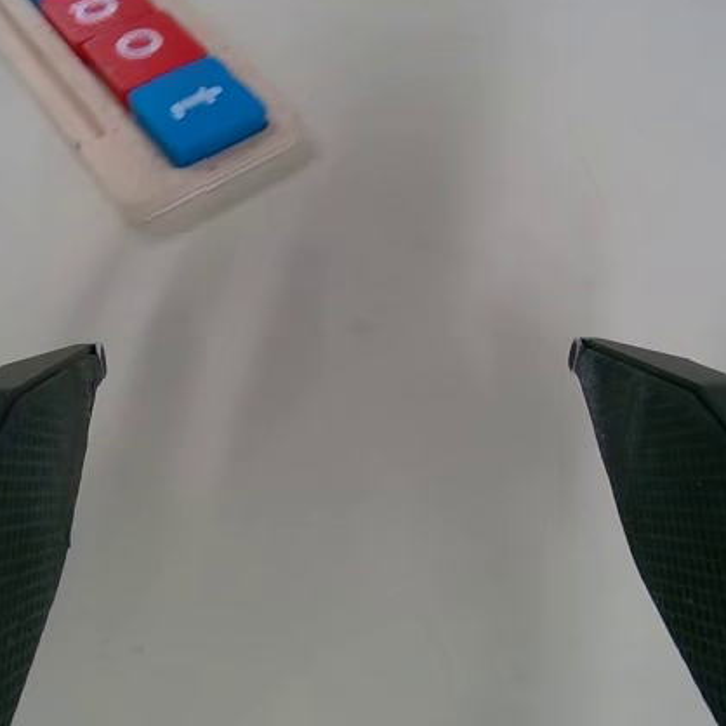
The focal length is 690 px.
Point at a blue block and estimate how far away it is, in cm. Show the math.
Location: (197, 110)
Endpoints: (150, 134), (243, 87)
Apparent size = sqrt((243 - 150)**2 + (134 - 87)**2) = 104 px
Actual size ~ 3.0 cm
Distance = focal length * actual size / apparent size = 690 * 3.0 / 104 = 19.9 cm
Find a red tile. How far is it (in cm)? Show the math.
Location: (141, 49)
Endpoints: (99, 75), (180, 27)
Apparent size = sqrt((180 - 99)**2 + (75 - 27)**2) = 94 px
Actual size ~ 3.0 cm
Distance = focal length * actual size / apparent size = 690 * 3.0 / 94 = 22.0 cm
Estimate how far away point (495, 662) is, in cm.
11.5
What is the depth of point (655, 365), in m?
0.082
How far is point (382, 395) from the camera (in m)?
0.157
